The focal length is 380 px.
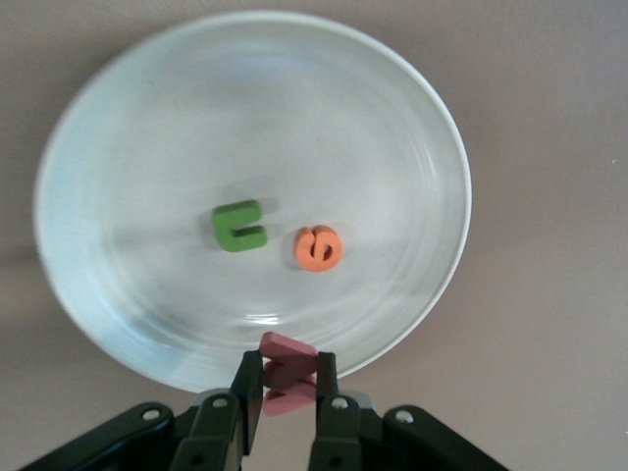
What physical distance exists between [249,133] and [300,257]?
67mm

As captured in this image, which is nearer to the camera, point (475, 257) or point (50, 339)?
point (50, 339)

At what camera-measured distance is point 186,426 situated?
11.4cm

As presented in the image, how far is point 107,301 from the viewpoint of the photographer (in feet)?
0.597

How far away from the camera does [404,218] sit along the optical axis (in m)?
0.204

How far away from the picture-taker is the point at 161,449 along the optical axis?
105 mm

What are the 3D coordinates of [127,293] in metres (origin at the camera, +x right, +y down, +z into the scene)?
(-0.094, 0.028, 0.188)

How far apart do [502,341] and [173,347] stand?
0.232m

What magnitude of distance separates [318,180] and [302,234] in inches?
1.13

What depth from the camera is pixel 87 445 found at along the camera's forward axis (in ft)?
0.320

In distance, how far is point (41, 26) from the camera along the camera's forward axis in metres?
0.142

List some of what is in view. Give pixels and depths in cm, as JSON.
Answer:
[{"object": "beige plate", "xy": [127, 117], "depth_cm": 15.1}]

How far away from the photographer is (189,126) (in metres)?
0.163

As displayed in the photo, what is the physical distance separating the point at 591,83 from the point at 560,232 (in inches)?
3.56

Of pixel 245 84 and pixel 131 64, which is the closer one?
pixel 131 64

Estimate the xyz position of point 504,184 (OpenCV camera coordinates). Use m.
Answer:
(0.109, -0.030, 0.218)

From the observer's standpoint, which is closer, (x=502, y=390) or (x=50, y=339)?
(x=50, y=339)

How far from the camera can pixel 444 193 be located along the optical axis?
191 mm
